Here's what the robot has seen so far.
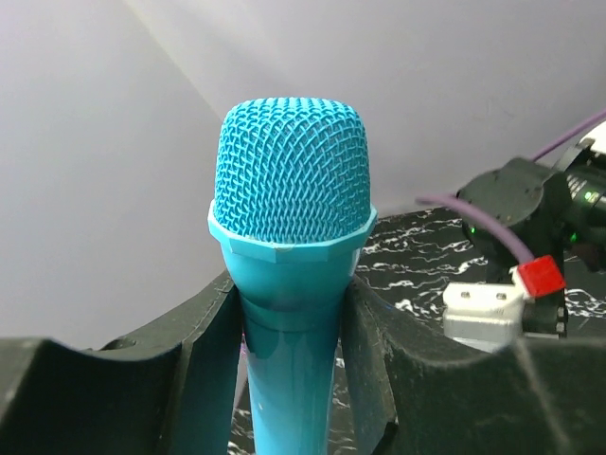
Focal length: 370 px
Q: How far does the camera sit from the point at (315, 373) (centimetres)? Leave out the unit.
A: 12.4
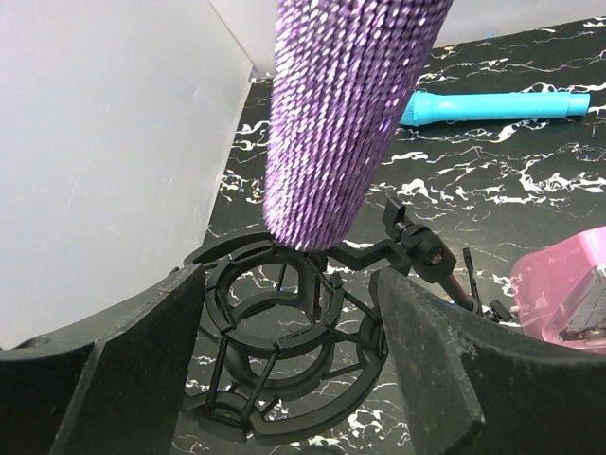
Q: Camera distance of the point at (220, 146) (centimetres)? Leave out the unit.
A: 70.6
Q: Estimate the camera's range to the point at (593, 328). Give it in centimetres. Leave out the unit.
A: 31.1
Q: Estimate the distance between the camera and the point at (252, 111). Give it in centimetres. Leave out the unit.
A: 74.0
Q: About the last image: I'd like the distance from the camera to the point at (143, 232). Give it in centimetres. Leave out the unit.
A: 55.9
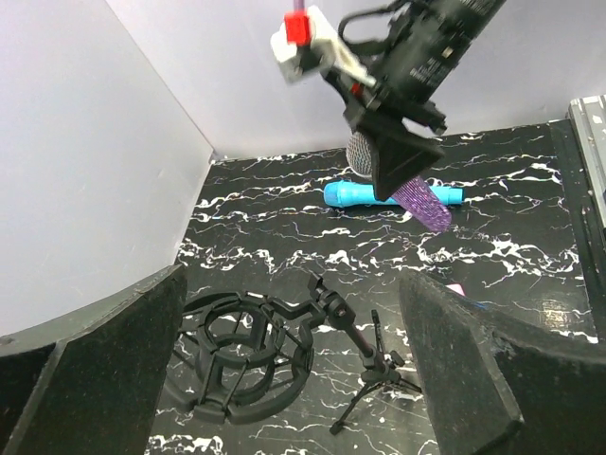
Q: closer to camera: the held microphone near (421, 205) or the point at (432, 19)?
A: point at (432, 19)
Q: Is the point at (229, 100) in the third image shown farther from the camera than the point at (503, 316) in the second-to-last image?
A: yes
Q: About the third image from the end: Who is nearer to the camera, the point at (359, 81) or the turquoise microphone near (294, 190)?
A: turquoise microphone near (294, 190)
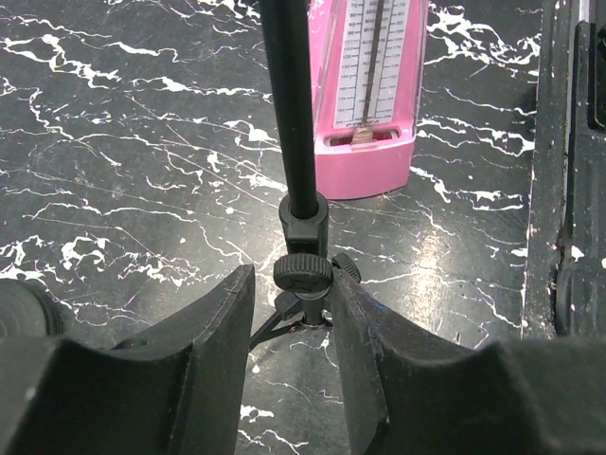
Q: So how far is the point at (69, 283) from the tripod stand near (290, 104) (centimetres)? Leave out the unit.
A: 30.5
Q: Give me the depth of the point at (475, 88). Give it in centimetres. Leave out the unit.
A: 36.3
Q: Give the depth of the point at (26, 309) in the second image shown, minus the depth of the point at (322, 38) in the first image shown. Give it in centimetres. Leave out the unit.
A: -26.4
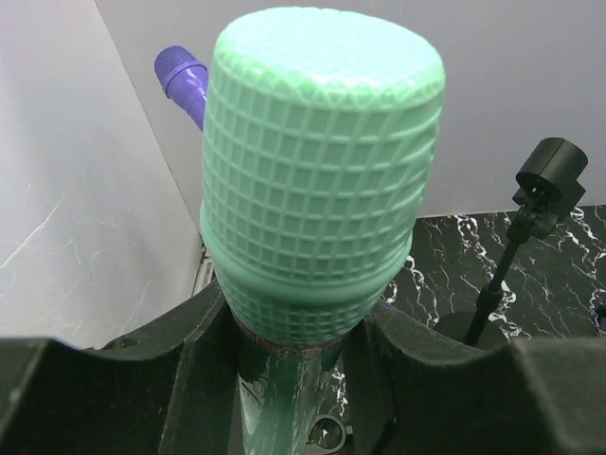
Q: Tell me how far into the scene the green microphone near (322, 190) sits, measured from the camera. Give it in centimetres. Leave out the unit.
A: 5.8
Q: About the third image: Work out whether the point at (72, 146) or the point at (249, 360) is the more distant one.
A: point at (72, 146)
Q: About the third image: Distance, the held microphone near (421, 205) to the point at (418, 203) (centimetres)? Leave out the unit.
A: 0.5
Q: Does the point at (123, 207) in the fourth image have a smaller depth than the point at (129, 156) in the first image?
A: yes
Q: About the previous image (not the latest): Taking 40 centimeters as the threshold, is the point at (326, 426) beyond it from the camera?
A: no
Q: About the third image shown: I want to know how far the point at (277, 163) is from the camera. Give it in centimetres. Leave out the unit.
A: 82.7
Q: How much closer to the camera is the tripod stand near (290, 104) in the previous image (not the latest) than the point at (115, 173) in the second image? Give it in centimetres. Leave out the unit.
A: 41.6
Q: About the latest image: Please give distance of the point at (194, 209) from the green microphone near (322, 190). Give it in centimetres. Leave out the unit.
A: 75.1
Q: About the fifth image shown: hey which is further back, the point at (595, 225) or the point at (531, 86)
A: point at (595, 225)
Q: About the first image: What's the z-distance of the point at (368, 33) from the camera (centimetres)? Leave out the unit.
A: 65.3
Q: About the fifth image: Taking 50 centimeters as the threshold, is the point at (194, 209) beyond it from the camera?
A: yes
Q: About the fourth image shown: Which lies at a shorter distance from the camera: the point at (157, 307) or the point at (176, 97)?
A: point at (157, 307)
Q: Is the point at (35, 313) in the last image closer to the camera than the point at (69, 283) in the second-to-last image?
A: no
